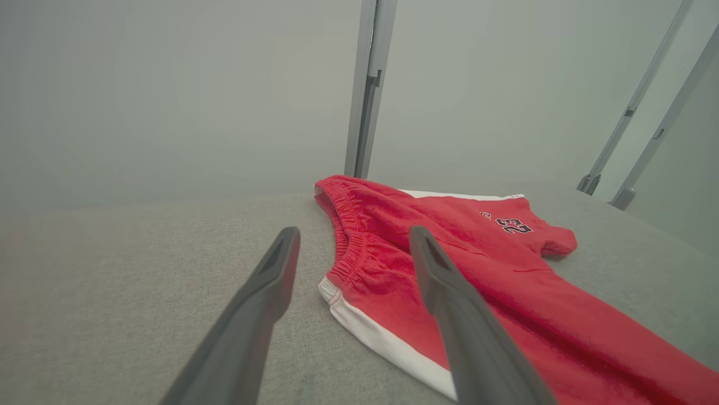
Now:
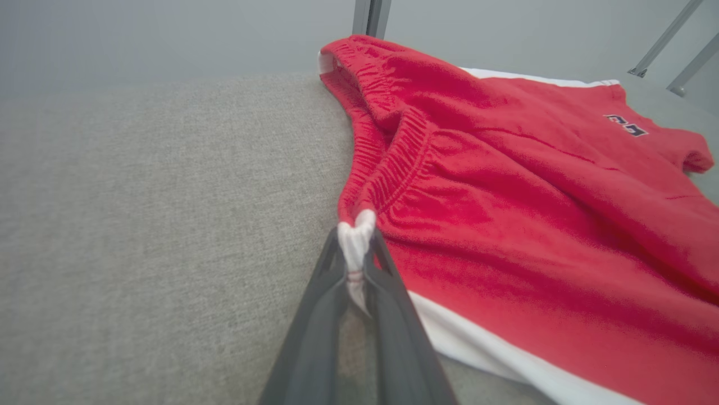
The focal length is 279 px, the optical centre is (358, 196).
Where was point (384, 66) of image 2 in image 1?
[348, 194]
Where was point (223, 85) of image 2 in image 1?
[252, 203]
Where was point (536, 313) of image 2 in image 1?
[407, 326]
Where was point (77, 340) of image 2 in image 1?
[175, 329]
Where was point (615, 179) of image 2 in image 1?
[466, 257]
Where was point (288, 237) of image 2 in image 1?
hidden
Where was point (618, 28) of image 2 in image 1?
[563, 146]
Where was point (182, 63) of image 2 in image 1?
[218, 181]
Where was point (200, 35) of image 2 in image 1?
[234, 162]
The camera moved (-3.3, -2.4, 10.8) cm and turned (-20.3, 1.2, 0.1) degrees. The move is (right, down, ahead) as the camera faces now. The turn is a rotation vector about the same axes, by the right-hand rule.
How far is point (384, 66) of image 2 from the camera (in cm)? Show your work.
Match in image 1: (348, 194)
Lens distortion: small
With the camera's turn undone = (348, 194) rotated by (20.3, -1.2, -0.1) degrees = (341, 90)
Shift in x = 341 - 384 = -43 px
Pixels from centre = 341 - 358 = -17 px
Depth = (focal length * move right - pixels from centre * move ahead) / shift = (279 * (-3.3) - (-17) * 10.8) / (-43) = (-920.7 - (-183.6)) / (-43) = -737.1 / (-43) = 17.1 cm
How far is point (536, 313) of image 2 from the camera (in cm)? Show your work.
Match in image 1: (407, 326)
Lens distortion: small
With the camera's turn undone = (407, 326) rotated by (20.3, -1.2, -0.1) degrees = (397, 219)
Shift in x = 397 - 536 = -139 px
Pixels from centre = 397 - 358 = 39 px
Depth = (focal length * move right - pixels from centre * move ahead) / shift = (279 * (-3.3) - 39 * 10.8) / (-139) = (-920.7 - 421.2) / (-139) = -1341.9 / (-139) = 9.7 cm
